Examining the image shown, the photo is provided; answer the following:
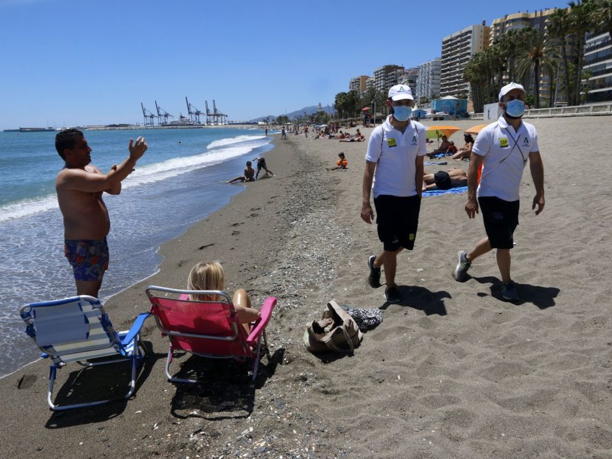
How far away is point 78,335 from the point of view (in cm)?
291

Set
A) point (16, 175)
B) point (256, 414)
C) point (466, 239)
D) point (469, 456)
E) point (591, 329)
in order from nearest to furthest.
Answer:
point (469, 456), point (256, 414), point (591, 329), point (466, 239), point (16, 175)

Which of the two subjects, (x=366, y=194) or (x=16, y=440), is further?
(x=366, y=194)

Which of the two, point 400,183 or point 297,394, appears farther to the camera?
point 400,183

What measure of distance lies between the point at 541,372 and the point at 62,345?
139 inches

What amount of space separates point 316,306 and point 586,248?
11.3ft

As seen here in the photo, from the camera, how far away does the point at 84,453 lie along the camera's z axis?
258 centimetres

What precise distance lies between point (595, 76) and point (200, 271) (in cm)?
9405

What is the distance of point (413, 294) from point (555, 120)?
2617 cm

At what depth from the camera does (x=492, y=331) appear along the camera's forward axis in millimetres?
3386

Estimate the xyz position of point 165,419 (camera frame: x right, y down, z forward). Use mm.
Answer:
(-1032, 1391, 2834)

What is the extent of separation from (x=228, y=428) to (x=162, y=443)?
45 centimetres

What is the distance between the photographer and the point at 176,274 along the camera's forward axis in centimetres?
611

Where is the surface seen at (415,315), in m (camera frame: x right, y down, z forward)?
(1.04, 0.82, 3.75)

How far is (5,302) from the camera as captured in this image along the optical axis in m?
5.15

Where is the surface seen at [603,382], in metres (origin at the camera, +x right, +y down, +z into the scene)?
(1.95, 1.00, 2.63)

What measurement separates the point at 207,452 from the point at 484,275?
139 inches

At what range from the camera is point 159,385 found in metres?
3.24

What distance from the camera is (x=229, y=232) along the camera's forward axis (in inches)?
327

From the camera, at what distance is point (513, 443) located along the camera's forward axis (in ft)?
7.36

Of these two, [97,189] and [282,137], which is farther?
[282,137]

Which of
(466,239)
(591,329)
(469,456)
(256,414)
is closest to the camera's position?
(469,456)

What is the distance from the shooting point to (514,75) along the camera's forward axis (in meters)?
58.8
